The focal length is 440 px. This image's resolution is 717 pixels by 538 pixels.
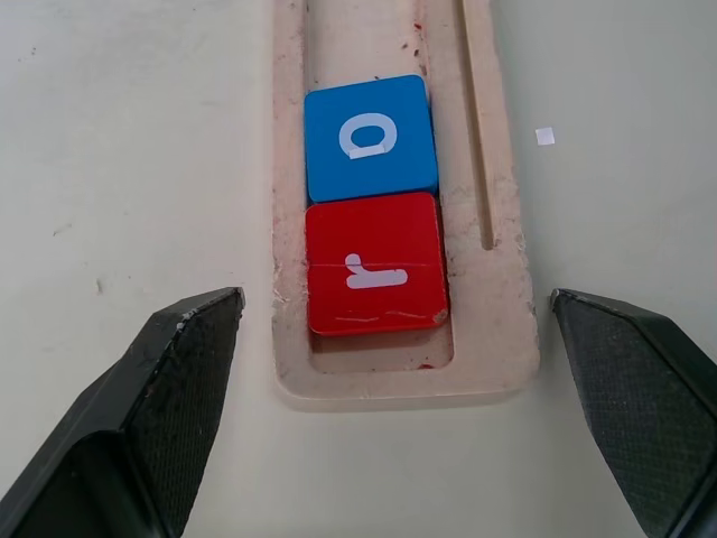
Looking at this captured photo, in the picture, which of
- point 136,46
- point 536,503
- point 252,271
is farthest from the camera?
point 136,46

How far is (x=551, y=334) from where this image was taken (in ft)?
0.330

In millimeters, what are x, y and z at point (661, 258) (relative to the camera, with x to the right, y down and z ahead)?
(70, -3, 101)

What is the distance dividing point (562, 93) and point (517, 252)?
4.6 centimetres

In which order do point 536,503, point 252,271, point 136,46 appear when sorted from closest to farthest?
1. point 536,503
2. point 252,271
3. point 136,46

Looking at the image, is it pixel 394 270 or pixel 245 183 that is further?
pixel 245 183

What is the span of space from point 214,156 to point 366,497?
0.097 m

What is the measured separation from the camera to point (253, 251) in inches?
4.56

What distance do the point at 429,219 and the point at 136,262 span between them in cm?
8.0

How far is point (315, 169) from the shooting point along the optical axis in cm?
10.9

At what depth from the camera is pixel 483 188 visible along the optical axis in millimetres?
107

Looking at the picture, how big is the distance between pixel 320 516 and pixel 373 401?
2.7 centimetres

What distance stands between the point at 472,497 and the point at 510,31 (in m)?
0.118

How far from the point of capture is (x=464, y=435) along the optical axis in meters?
0.097

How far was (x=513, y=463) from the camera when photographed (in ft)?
0.311

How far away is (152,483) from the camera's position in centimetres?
6.3

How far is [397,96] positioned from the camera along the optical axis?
11.0 cm

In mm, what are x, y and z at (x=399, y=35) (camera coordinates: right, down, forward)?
(11, -66, 123)

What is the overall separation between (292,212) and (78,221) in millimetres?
66

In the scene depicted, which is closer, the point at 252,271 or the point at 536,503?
the point at 536,503

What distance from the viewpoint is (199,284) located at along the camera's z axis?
0.116 meters

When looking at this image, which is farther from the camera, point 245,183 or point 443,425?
point 245,183

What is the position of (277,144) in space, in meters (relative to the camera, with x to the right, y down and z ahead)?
(-0.022, -0.034, 0.118)
